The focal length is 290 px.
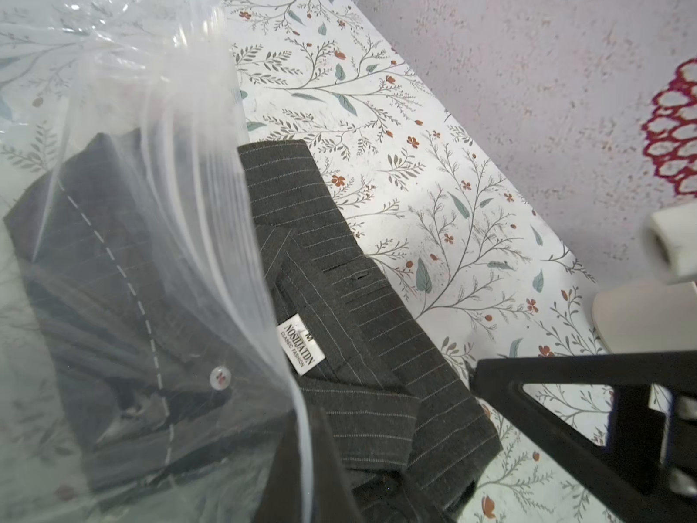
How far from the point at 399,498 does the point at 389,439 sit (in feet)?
0.091

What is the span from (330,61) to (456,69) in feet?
0.718

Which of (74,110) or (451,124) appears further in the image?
(451,124)

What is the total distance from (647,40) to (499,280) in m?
0.275

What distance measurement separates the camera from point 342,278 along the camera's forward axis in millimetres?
216

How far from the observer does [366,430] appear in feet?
0.538

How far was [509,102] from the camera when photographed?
1.440 ft

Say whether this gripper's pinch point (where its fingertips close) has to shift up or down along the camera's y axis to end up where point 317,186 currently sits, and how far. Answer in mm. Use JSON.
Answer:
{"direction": "up", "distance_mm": 108}

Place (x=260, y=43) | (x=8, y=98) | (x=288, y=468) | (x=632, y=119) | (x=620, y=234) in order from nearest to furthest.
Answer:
(x=288, y=468)
(x=8, y=98)
(x=260, y=43)
(x=632, y=119)
(x=620, y=234)

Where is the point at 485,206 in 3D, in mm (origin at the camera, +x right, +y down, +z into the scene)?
(153, -59, 354)

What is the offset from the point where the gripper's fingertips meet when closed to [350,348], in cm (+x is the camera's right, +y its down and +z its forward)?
(1.2, 0.1, 8.9)

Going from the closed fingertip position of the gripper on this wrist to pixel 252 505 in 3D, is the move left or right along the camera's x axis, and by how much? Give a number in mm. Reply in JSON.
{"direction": "left", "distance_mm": 39}

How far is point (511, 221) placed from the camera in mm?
364

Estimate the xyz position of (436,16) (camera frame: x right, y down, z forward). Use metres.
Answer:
(0.130, -0.346, 0.457)

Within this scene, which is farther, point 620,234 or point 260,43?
point 620,234

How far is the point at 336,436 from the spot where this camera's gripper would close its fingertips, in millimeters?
75

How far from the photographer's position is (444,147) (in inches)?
14.59

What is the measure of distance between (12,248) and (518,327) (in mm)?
395

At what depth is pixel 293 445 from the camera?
73 mm

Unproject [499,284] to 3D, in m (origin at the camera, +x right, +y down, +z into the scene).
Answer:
(0.146, 0.021, 0.311)

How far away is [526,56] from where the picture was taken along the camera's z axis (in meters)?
0.406

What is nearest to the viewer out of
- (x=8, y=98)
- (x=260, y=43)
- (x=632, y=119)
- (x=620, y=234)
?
(x=8, y=98)

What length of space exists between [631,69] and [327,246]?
38.9cm

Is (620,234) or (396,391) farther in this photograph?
(620,234)

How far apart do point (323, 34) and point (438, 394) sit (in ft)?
1.325

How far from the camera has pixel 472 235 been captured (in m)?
0.325

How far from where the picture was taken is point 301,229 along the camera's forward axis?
0.218 m
